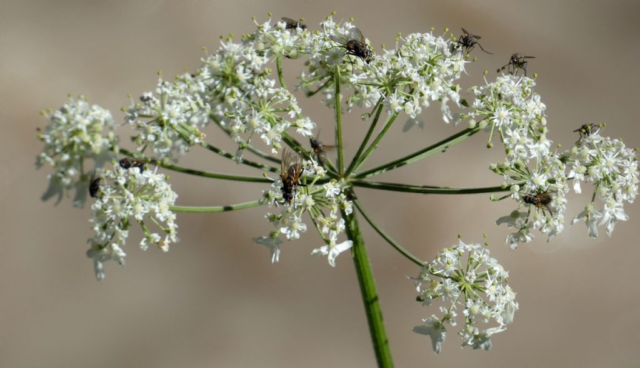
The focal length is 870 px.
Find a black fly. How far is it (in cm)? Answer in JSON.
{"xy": [354, 44], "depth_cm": 14.8}
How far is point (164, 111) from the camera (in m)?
0.144
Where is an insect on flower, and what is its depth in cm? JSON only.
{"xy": [290, 174], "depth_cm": 13.8}
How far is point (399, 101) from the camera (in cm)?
14.6
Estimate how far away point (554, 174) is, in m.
0.143
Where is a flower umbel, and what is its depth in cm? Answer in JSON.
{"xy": [129, 209], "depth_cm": 13.8}
